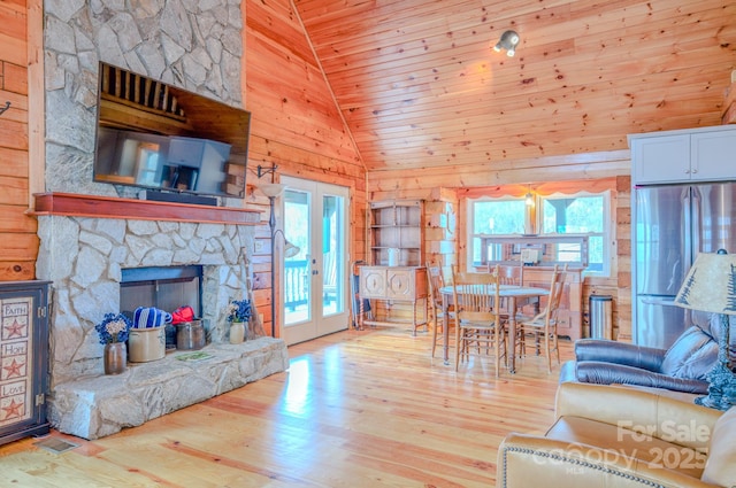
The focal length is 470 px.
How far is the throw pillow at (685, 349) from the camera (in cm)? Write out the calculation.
Edge pixels: (698, 327), (668, 376)
Real size ≈ 30.7 cm
Size in the image = √((698 − 668)² + (376 − 327)²) = 57 px
Distance from the camera = focal length × real size / size in the image = 470 × 30.7 / 57 = 253.1 cm
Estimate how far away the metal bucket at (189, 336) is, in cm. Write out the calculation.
Edge pixels: (194, 320), (194, 350)
Real size ≈ 26.6 cm
Size in the image = 350 − 320 = 30 px
Distance from the camera = focal length × real size / size in the image = 470 × 26.6 / 30 = 416.7 cm
